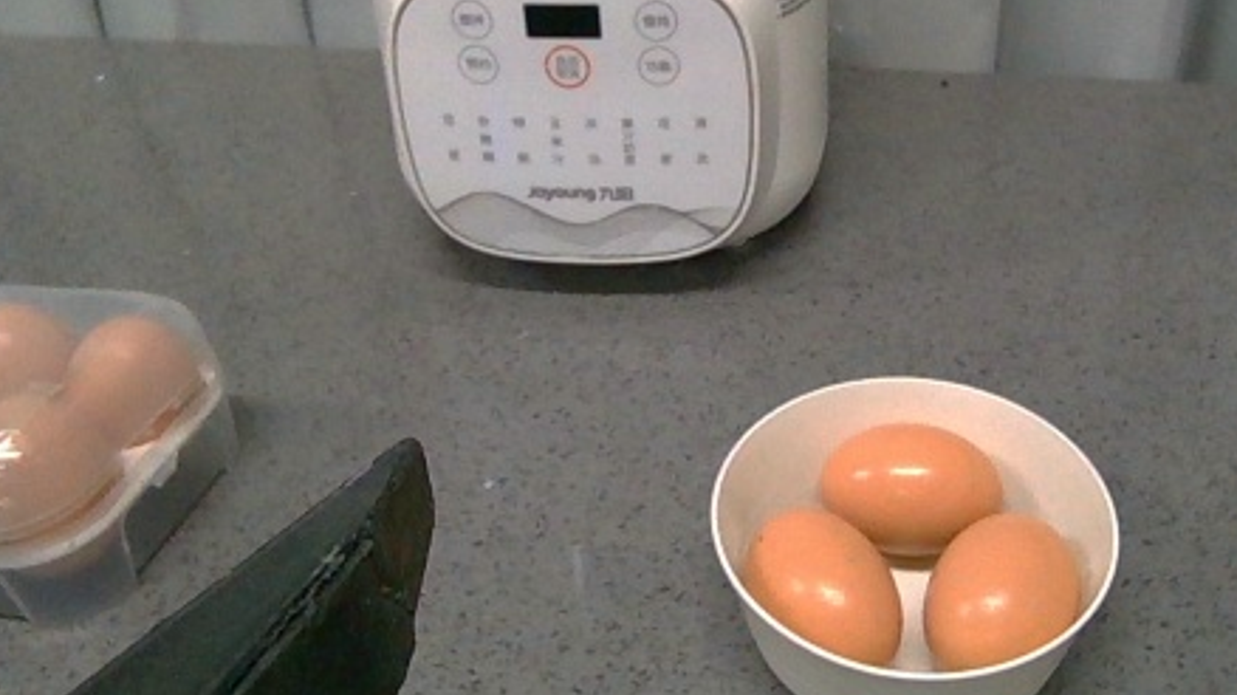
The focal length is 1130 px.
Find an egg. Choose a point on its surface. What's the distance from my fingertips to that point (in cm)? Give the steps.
Where the fingertips would meet: pixel (867, 471), depth ≈ 10.0 cm
Egg: pixel (811, 572), depth ≈ 31.5 cm
Forward = object depth - fingertip depth = 31.5 - 10.0 = 21.5 cm
Right of the fingertips ≈ 0.1 cm
Down from the fingertips ≈ 7.7 cm
Total distance = √(forward² + right² + down²) = √(21.5² + 0.1² + 7.7²) = 22.8 cm
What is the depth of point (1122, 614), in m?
0.351
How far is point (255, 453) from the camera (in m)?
0.419
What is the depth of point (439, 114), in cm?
45.9
